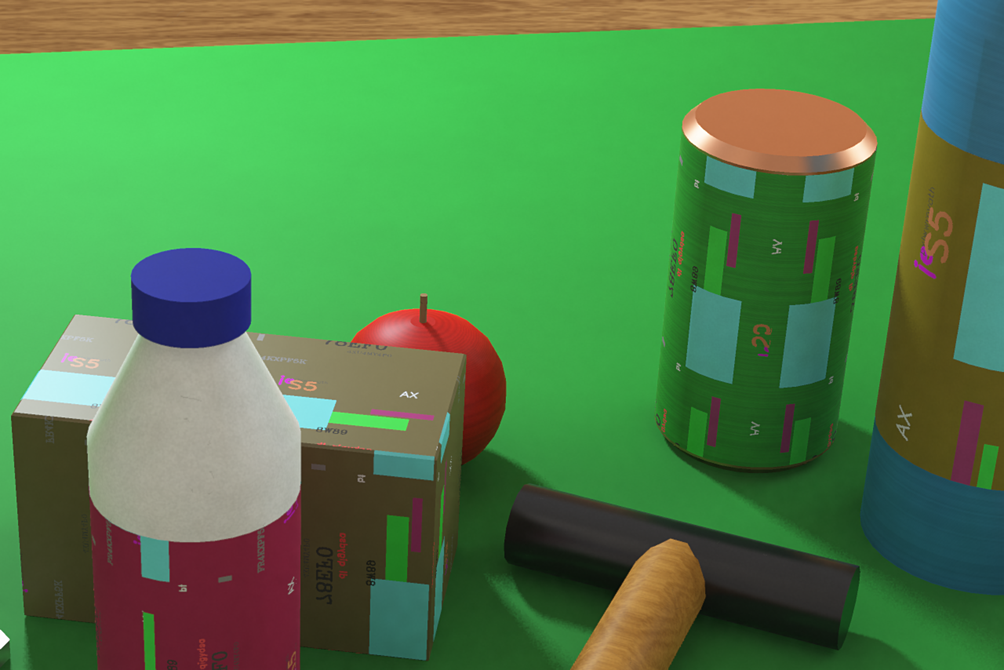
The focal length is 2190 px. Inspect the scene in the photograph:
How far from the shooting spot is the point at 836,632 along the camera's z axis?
0.670m

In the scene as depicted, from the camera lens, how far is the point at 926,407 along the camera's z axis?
27.35 inches

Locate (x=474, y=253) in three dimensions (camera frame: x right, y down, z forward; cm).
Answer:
(-1.2, -3.4, 91.5)

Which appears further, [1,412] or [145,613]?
[1,412]

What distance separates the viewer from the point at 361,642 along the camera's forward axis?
0.666 metres

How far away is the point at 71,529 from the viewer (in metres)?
0.659

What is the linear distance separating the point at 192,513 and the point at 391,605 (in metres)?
0.121

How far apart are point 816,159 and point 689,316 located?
74 mm

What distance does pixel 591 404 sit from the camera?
80.9cm

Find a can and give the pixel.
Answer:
(762, 278)

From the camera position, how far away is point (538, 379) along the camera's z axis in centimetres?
82.4

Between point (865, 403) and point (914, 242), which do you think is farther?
point (865, 403)

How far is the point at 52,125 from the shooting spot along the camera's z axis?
1009 mm

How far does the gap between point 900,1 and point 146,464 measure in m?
2.634

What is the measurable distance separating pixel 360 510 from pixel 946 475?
192 millimetres

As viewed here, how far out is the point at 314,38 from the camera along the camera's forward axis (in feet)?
9.661

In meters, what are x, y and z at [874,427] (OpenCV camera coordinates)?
(0.124, 0.031, 0.730)

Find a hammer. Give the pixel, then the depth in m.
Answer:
(674, 577), 0.670 m

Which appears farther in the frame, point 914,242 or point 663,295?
point 663,295
